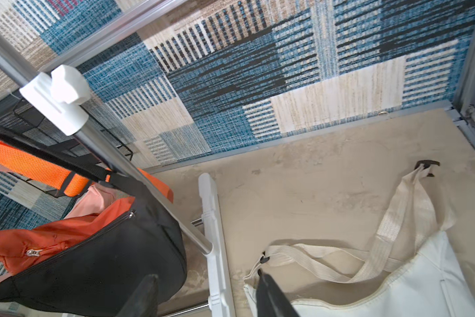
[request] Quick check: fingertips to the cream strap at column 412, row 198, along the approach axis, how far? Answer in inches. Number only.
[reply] 9.7
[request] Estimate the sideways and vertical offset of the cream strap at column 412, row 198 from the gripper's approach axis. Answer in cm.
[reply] right 33.4 / down 12.6
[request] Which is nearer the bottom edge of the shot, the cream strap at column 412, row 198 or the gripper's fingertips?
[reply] the gripper's fingertips
